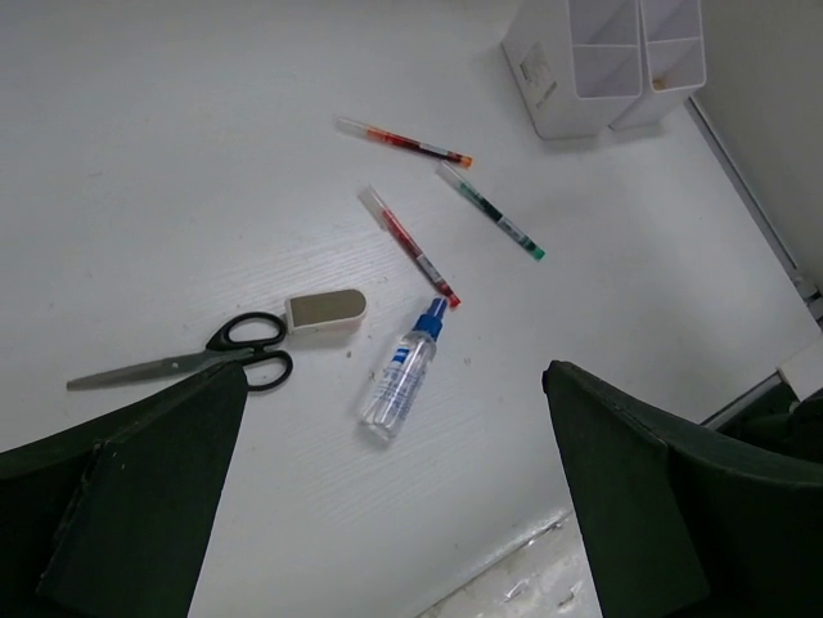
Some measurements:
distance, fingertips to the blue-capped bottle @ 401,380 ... 0.259m
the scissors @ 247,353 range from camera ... 0.396m
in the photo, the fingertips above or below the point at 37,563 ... above
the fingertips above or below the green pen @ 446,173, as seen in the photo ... below
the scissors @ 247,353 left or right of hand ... left
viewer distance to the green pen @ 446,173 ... 0.514m
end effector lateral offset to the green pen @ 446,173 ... right by 0.040m
